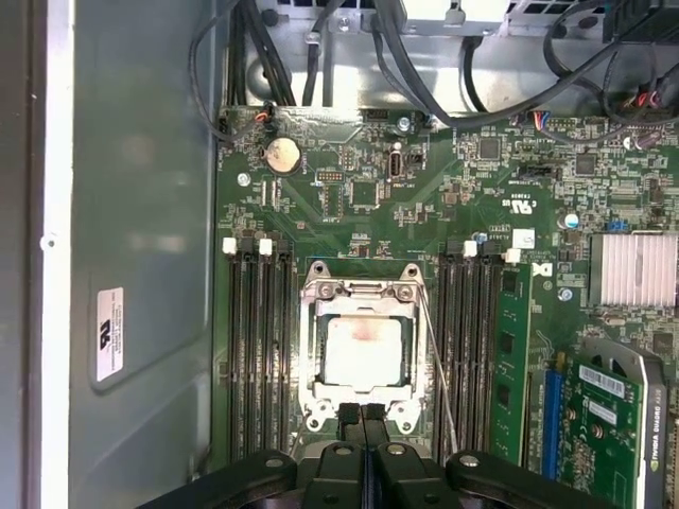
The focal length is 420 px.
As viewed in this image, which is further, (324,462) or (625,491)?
(625,491)

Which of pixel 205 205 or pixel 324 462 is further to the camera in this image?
pixel 205 205

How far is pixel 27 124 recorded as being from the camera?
10.2 cm

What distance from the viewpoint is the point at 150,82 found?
0.163 meters

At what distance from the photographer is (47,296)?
0.104 meters

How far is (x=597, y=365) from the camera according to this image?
0.701 feet

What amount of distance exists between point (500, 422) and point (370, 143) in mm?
178

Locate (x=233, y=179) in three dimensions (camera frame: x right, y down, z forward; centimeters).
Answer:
(-6.2, -4.8, 25.2)

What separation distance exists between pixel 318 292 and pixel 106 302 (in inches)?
4.94

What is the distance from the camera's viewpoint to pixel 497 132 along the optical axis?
25.0cm

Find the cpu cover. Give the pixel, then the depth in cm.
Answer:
(361, 288), 24.6 cm

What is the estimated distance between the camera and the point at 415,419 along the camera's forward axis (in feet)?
0.828

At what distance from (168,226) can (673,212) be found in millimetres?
285

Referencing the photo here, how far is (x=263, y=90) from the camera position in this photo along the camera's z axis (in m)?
0.265

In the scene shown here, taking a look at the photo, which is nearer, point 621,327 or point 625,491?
point 625,491

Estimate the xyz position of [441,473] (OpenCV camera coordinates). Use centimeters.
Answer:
(2.5, 5.1, 10.0)

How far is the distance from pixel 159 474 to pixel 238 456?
0.213ft

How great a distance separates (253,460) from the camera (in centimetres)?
10.6
